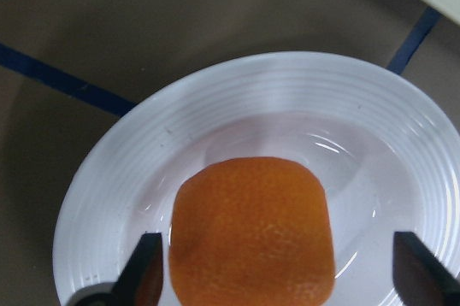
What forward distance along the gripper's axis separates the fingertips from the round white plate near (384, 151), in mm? 50 mm.
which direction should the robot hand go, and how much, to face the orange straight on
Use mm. 9 mm left, 6 mm up.
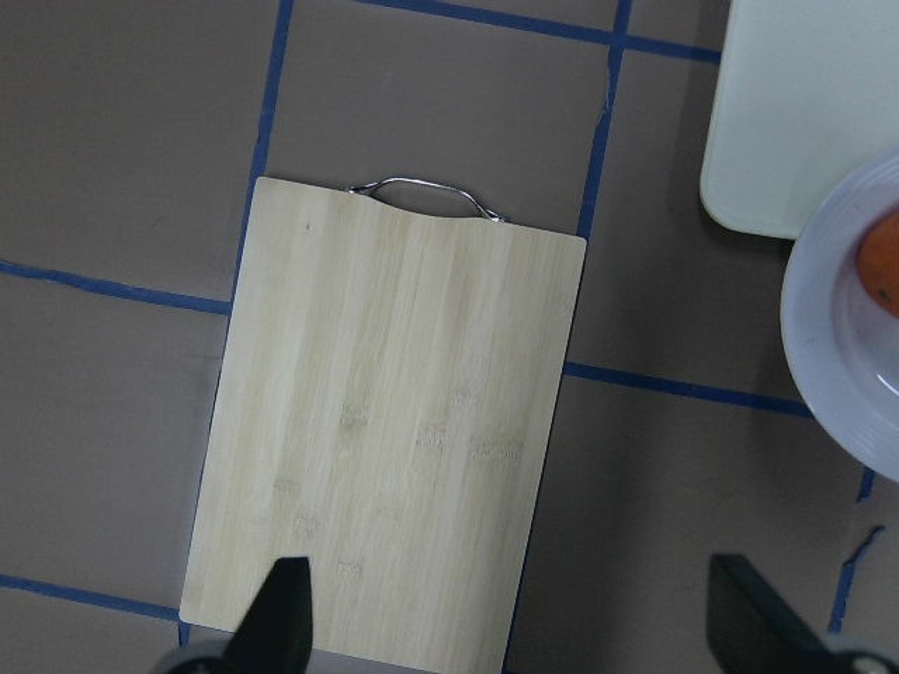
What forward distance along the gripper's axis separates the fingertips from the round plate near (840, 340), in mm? 289 mm.
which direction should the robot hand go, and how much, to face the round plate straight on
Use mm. 249 mm right, 25 mm up.
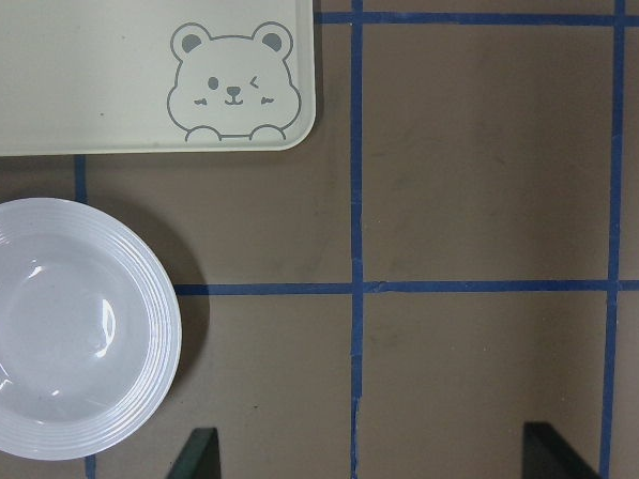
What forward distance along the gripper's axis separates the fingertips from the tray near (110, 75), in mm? 294 mm.
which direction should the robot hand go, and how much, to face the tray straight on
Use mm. 204 mm left, 184 mm up.
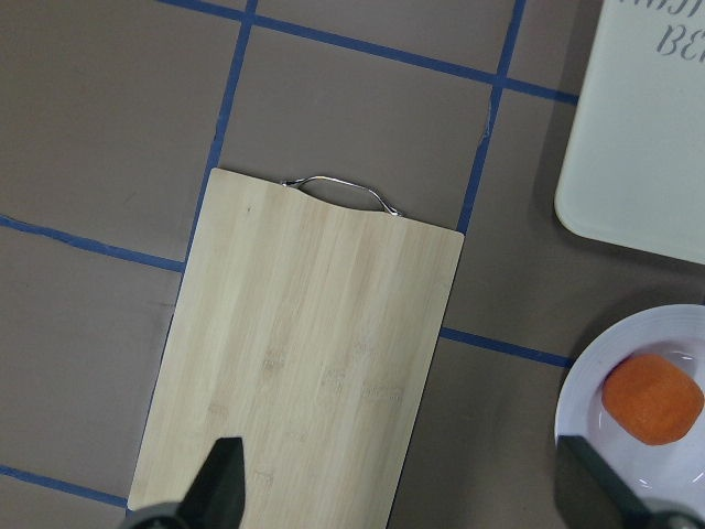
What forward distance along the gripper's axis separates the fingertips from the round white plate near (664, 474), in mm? 303 mm.
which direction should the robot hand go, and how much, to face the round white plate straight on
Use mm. 277 mm right, 173 mm down.
